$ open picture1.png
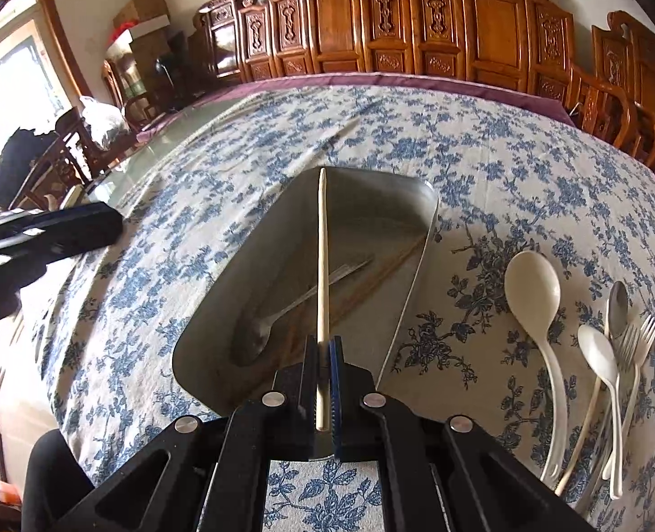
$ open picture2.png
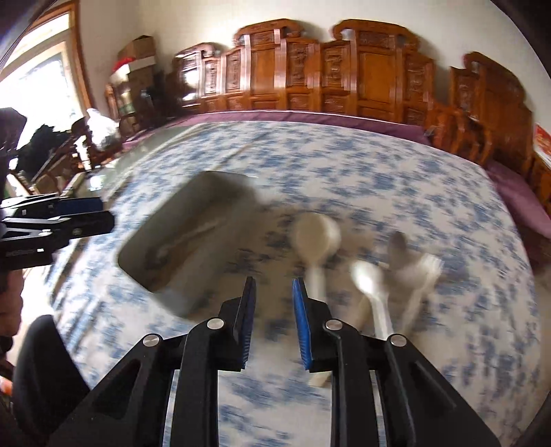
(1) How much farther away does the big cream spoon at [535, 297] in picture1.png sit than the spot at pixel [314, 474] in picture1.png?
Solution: Around 27 mm, I think.
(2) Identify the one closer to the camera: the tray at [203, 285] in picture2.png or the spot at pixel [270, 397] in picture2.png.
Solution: That's the spot at pixel [270, 397] in picture2.png.
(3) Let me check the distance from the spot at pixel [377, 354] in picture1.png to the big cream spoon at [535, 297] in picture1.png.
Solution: approx 128 mm
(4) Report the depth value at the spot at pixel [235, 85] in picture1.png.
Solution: I'd estimate 1335 mm.
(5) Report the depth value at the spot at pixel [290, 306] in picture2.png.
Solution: Depth: 212 mm.
